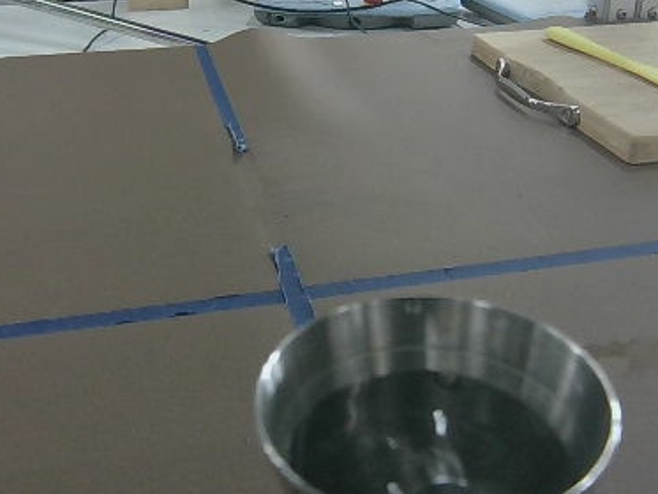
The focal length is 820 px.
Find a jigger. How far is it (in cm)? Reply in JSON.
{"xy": [440, 433], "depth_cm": 14.8}
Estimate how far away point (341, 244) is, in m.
0.388
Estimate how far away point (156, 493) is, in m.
0.248
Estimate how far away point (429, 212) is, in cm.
41.6
